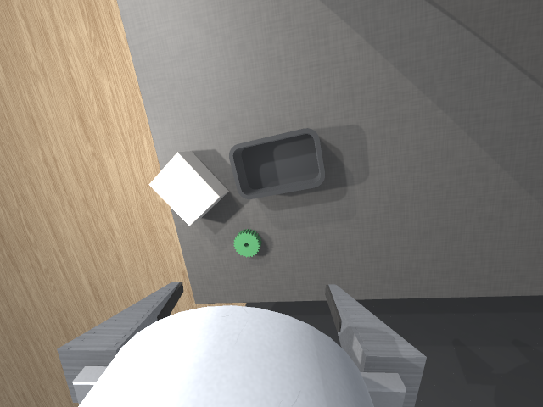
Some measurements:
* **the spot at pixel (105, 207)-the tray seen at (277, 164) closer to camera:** The tray seen at (277, 164)
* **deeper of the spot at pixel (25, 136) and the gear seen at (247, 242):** The spot at pixel (25, 136)
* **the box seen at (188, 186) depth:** 36.7 cm
